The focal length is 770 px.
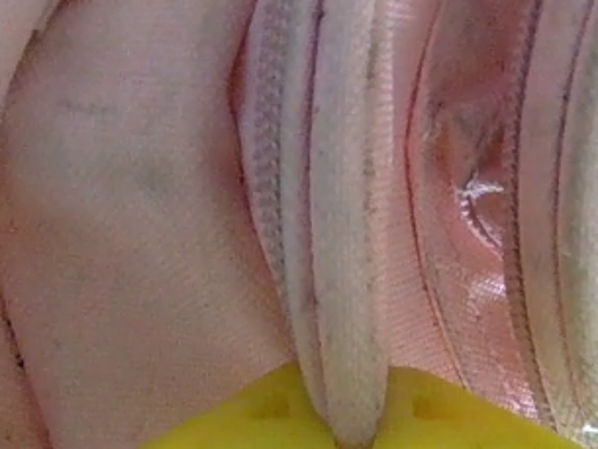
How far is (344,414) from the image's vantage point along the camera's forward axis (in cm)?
7.9

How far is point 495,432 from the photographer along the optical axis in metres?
0.076

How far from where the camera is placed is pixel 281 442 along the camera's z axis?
0.077m

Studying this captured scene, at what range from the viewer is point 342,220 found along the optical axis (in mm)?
84
